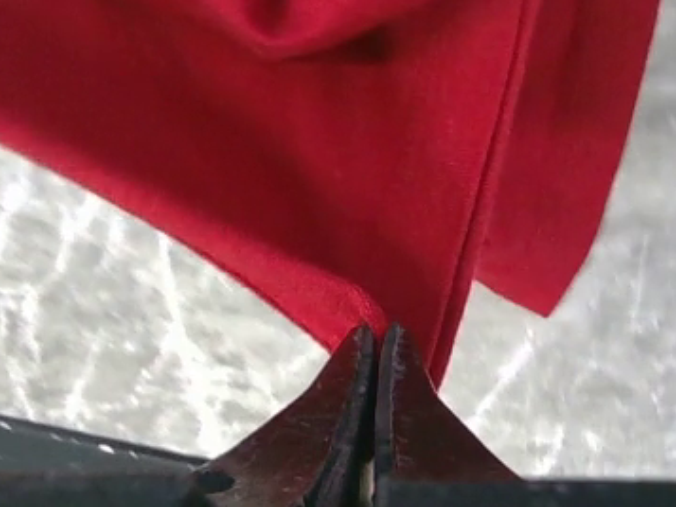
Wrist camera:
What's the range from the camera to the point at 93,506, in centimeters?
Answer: 3 centimetres
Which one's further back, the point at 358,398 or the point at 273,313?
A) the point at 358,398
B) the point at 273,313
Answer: B
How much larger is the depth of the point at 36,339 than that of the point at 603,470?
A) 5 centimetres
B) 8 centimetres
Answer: A
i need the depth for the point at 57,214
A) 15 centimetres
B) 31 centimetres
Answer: B
